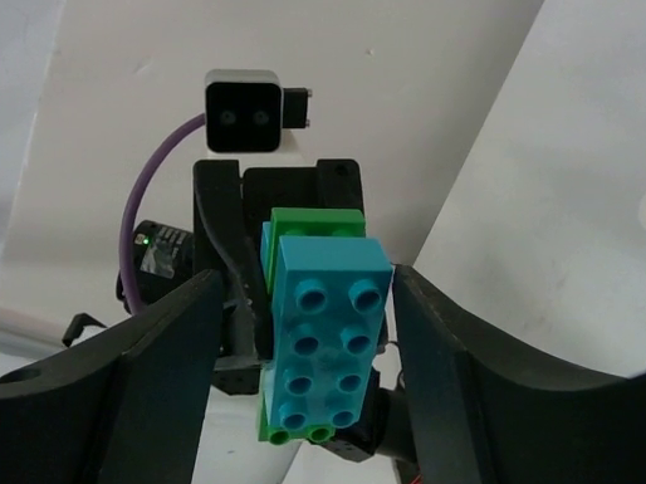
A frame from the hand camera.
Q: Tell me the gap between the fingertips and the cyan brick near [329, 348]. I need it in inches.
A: 0.9 inches
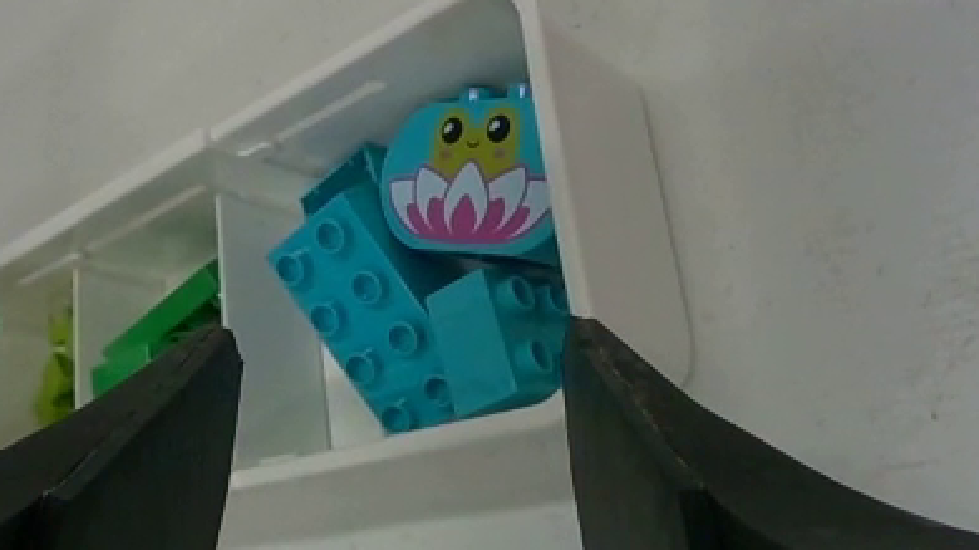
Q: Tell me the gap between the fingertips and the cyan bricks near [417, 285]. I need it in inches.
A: 4.1 inches
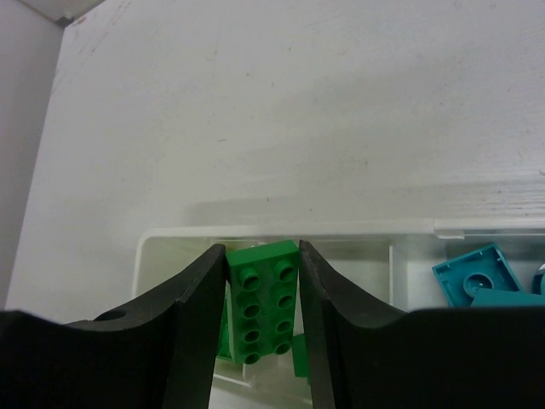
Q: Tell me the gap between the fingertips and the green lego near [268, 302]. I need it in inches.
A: 0.9 inches
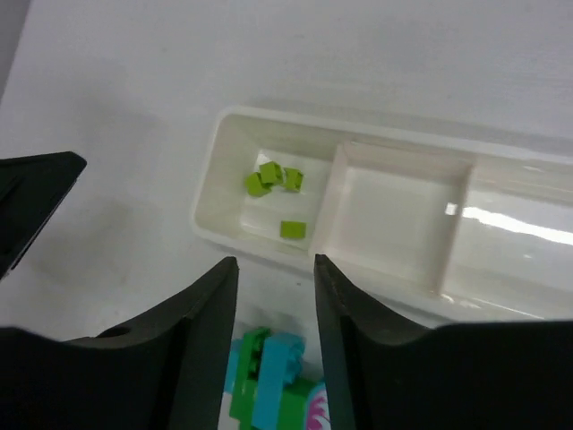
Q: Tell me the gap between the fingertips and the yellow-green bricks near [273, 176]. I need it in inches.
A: 5.7 inches
